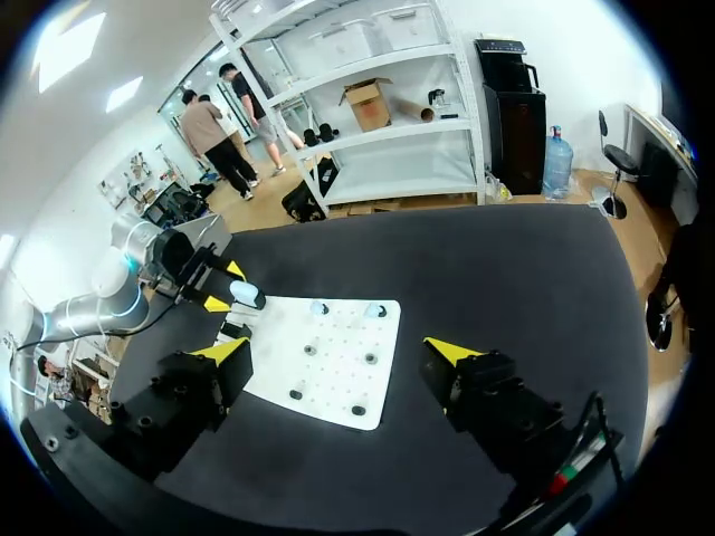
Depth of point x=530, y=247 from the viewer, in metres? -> ~0.256 metres
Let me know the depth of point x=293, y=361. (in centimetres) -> ~28.4 centimetres
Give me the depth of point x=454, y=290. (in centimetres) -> ~27.0 centimetres
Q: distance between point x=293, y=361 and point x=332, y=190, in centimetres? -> ~163.6 centimetres
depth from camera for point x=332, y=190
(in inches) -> ~69.9 inches
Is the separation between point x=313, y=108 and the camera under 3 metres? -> yep
